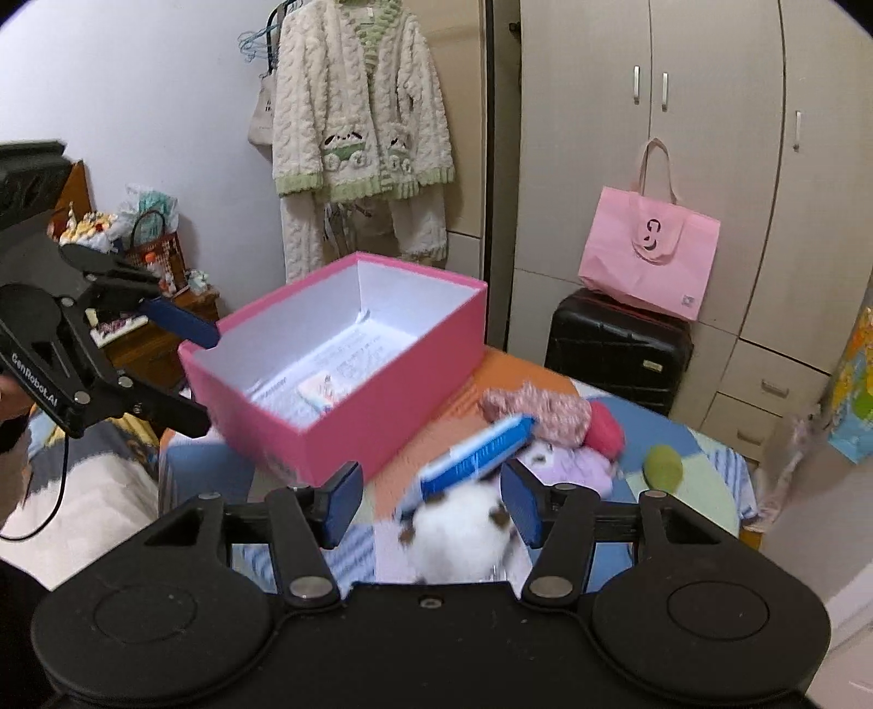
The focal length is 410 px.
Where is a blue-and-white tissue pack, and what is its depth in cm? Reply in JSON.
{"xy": [475, 455], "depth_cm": 31.1}
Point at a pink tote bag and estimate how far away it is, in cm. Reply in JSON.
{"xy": [650, 256], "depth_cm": 83.0}
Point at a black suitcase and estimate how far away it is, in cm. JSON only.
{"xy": [617, 348], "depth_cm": 89.0}
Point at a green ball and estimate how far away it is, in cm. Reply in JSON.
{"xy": [662, 466], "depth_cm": 33.6}
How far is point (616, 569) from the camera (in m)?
0.284
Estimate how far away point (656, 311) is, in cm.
86.0
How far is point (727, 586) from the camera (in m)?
0.045
